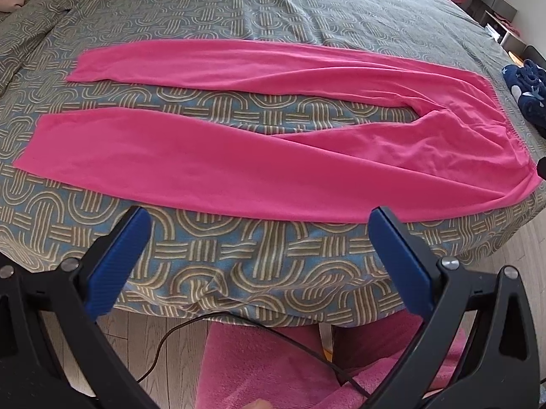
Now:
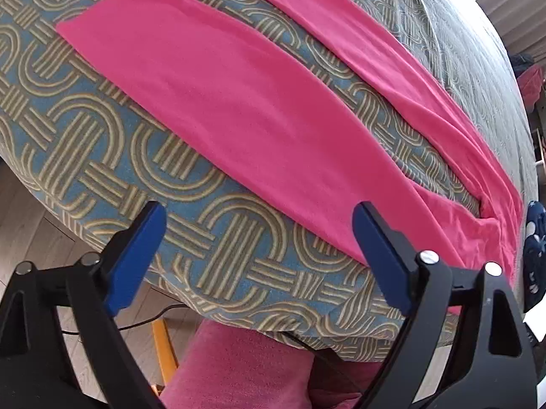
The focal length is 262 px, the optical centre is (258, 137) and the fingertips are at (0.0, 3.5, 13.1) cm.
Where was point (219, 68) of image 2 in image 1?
[101, 142]
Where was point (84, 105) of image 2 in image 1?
[41, 198]
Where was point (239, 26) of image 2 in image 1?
[108, 111]
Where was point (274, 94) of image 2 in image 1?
[139, 139]
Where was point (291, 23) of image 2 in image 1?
[143, 87]
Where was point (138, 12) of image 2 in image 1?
[52, 135]
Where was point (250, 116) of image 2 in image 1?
[125, 159]
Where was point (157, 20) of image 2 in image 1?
[62, 134]
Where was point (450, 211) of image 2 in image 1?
[359, 134]
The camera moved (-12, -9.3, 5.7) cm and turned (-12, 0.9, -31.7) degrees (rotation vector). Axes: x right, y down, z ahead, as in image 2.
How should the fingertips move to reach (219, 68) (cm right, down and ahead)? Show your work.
Same point in image 1: (101, 142)
Lens distortion: too large to triangulate
Depth by eye ≈ 19.1 cm
Right of the camera ≈ -2.9 cm
Down from the camera ≈ -5.2 cm
From the fingertips = (right, down, depth) - fingertips = (-2.9, -5.2, 19.1) - (0.0, 3.5, 13.1) = (-2.9, -8.7, 6.0) cm
Between the fingers? no
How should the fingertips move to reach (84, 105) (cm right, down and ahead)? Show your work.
Same point in image 1: (41, 198)
Lens distortion: too large to triangulate
Depth by eye ≈ 15.1 cm
Right of the camera ≈ -12.0 cm
Down from the camera ≈ -2.2 cm
From the fingertips = (right, down, depth) - fingertips = (-12.0, -2.2, 15.1) - (0.0, 3.5, 13.1) = (-12.0, -5.7, 2.0) cm
Between the fingers? no
